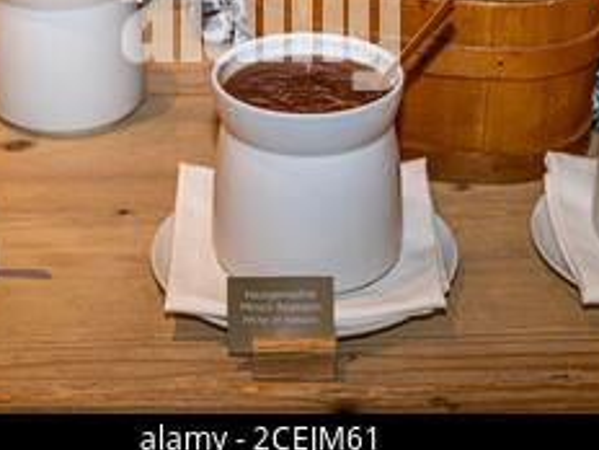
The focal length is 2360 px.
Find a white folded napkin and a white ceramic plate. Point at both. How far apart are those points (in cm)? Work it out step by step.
White folded napkin: pixel (349, 309), depth ≈ 143.5 cm
White ceramic plate: pixel (342, 327), depth ≈ 143.2 cm
Gap in the image plane ≈ 1.2 cm
Depth gap = 143.5 - 143.2 = 0.3 cm
Total distance = √(gap in the image plane² + depth gap²) = √(1.2² + 0.3²) = 1.2 cm
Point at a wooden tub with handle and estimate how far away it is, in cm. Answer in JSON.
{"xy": [466, 68], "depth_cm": 156.4}
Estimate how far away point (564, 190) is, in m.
1.548
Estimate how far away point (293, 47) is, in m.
1.486
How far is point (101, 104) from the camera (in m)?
1.674
